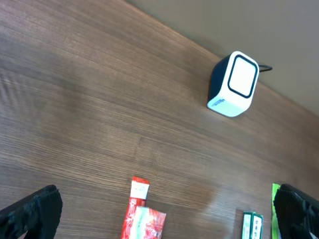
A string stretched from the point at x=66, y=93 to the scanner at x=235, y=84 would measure 0.332 metres.
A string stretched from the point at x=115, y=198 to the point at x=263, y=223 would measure 0.347 metres.
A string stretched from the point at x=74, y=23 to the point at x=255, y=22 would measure 0.371 metres.
